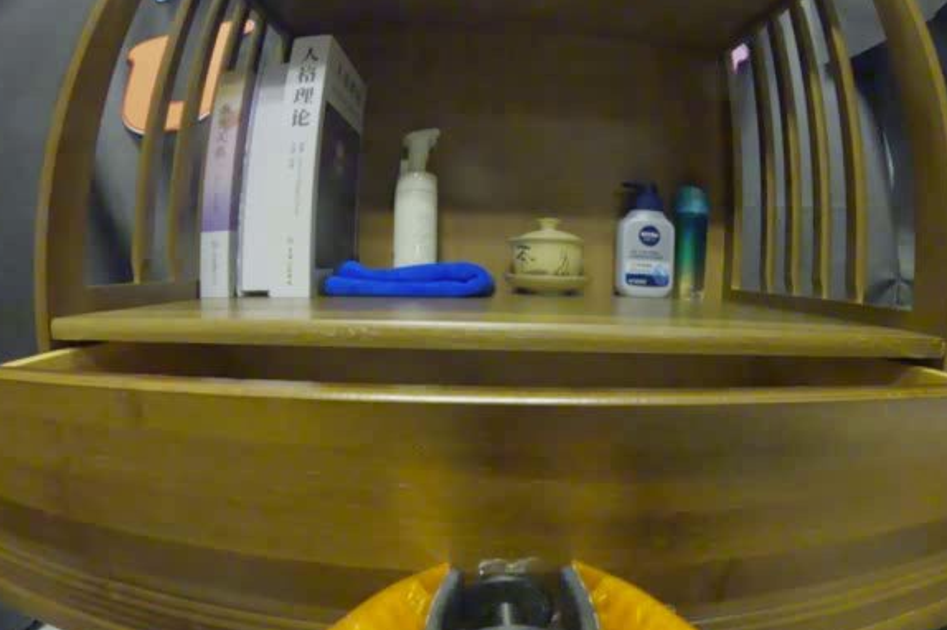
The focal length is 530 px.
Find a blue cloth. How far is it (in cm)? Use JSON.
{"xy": [449, 279], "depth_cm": 43.1}
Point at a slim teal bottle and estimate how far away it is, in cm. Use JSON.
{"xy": [692, 205], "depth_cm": 54.2}
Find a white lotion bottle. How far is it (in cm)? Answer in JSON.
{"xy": [413, 183], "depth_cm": 50.3}
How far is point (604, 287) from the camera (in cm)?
58.1
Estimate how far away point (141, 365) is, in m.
0.25
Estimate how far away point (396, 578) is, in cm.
14.0
